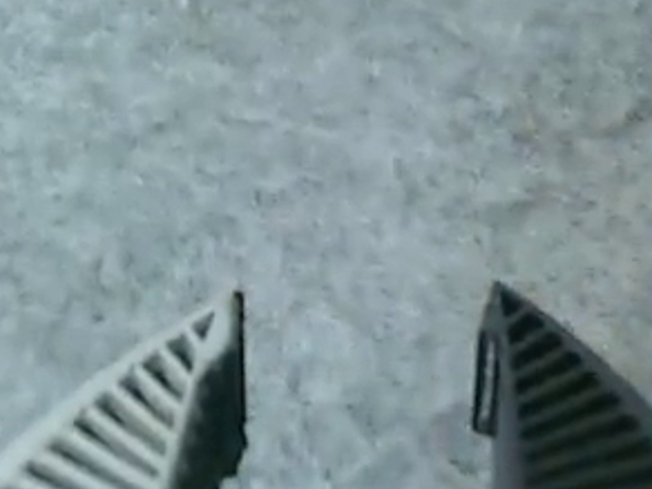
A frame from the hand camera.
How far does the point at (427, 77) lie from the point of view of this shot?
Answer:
The point at (427, 77) sits about 28.9 centimetres away.
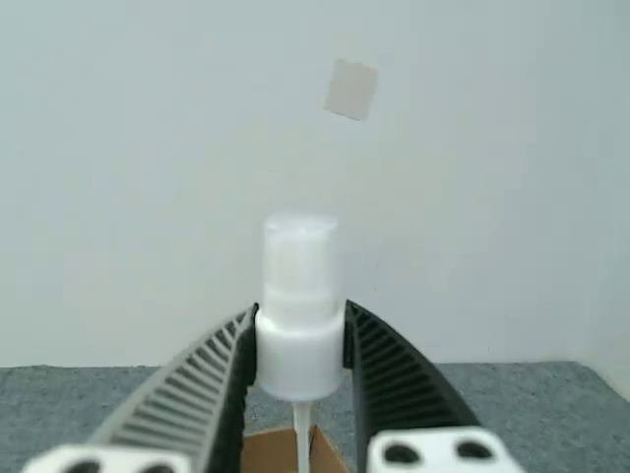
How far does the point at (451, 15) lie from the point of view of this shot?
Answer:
The point at (451, 15) sits about 51.2 centimetres away.
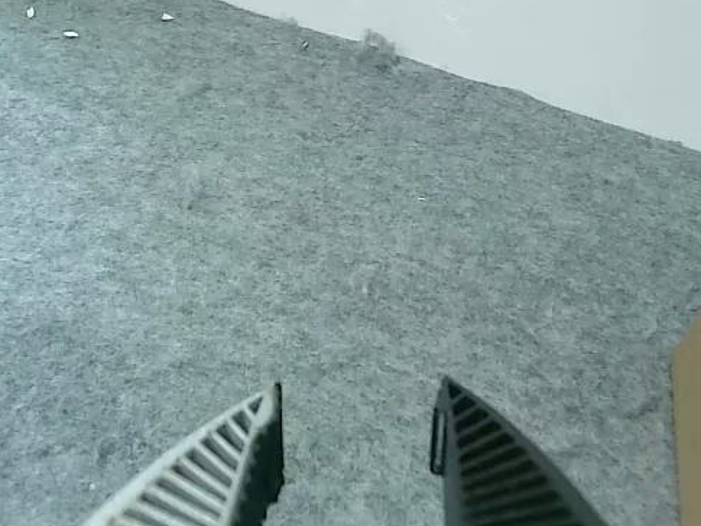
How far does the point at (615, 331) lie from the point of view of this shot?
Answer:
The point at (615, 331) sits about 30.8 centimetres away.
